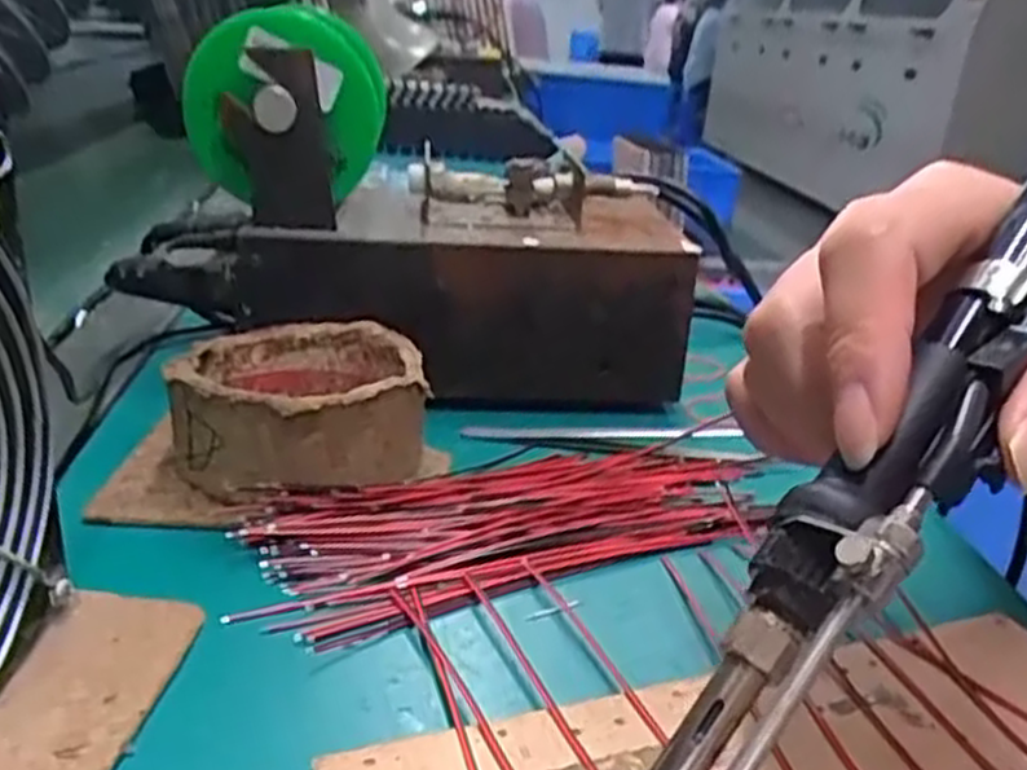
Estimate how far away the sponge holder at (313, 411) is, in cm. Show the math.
Edges: (170, 421), (429, 395)
Real size ≈ 8.9 cm
Size in the image = √((429 - 170)² + (421 - 395)²) = 260 px
Focal length ≈ 980 px
Depth = focal length · real size / size in the image = 980 · 8.9 / 260 = 33.5 cm
